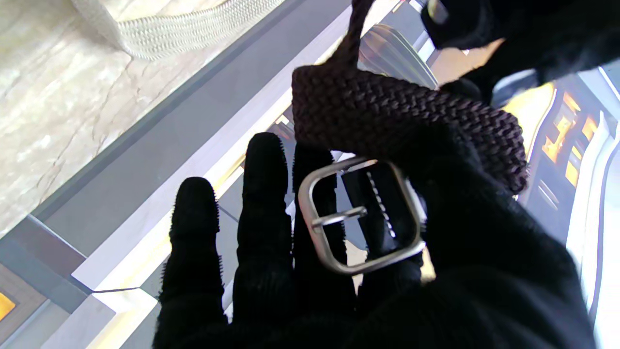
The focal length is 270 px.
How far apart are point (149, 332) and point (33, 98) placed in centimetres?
28.3

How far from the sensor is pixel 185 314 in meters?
0.09

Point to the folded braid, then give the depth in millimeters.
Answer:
(407,116), 89 millimeters

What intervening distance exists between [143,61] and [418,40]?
1.805ft

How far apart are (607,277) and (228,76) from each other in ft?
3.29

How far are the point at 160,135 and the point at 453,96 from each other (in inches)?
15.30

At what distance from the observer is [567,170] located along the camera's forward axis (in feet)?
2.23

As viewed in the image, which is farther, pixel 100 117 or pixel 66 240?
pixel 66 240

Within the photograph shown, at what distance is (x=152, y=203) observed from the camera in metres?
0.35

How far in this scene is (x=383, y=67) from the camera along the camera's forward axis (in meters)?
0.53

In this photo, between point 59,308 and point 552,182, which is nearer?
point 59,308

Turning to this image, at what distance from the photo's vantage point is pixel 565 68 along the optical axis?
11.8 centimetres

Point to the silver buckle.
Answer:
(360, 211)

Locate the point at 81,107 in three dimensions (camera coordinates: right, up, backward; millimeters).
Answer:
(-211, 62, -242)

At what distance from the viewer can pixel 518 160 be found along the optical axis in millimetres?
96

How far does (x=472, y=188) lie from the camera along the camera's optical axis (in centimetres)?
6.5

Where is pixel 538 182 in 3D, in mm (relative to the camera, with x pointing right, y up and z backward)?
(549, -18, -627)

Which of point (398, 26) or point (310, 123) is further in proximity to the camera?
point (398, 26)

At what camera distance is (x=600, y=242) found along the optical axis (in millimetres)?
668
